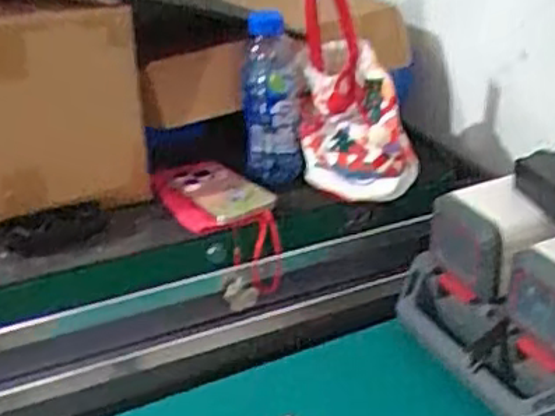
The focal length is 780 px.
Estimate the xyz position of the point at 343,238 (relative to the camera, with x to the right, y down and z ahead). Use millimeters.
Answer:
(81, 37, 948)

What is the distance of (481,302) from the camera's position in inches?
32.17

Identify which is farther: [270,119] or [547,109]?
[547,109]

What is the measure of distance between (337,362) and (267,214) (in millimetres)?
187

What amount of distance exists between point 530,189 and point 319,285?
280 mm

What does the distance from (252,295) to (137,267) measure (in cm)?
14.0

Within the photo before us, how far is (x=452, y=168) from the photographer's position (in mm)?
1072

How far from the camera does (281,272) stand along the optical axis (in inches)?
37.14

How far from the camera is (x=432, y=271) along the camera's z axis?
2.838 feet

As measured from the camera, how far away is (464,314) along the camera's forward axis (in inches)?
32.91

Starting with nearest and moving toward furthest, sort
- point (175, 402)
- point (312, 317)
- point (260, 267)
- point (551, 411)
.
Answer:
point (551, 411)
point (175, 402)
point (260, 267)
point (312, 317)

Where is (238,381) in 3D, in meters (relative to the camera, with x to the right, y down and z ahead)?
(-0.040, 0.180, 0.808)

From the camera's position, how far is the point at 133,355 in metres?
0.895

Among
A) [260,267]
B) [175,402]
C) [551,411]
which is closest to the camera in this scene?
[551,411]

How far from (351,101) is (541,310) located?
341 mm

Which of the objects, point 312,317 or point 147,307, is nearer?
point 147,307

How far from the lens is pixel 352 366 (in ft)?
2.718

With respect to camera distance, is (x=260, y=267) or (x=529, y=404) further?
(x=260, y=267)

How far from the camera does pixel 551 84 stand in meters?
0.986

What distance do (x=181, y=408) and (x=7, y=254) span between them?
243 millimetres

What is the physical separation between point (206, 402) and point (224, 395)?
0.019 metres

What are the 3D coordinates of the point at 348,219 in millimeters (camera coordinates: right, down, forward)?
(87, 14, 942)

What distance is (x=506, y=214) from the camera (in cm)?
79.2
